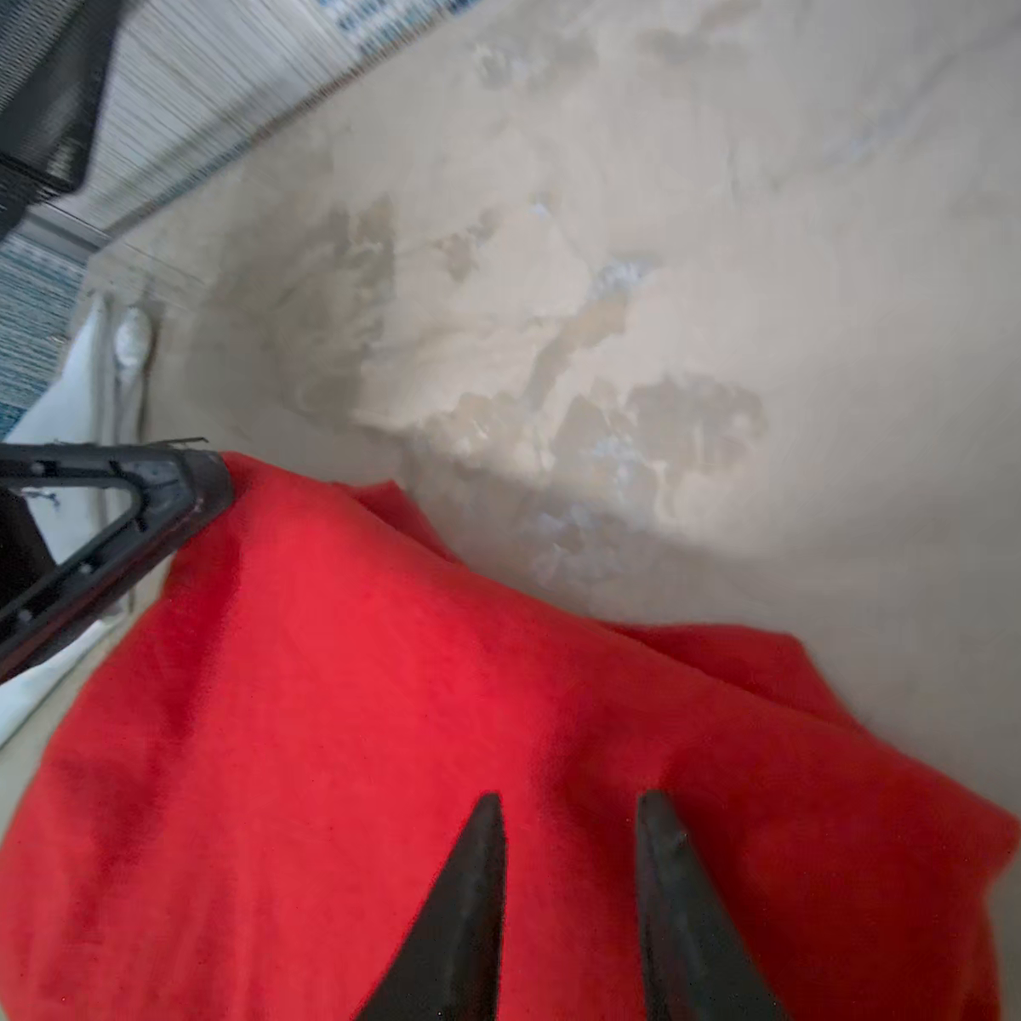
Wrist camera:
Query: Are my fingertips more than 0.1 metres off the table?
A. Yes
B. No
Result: B.
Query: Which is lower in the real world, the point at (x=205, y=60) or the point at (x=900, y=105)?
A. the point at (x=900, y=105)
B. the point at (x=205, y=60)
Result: A.
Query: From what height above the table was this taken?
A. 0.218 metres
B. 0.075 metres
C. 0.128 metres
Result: C.
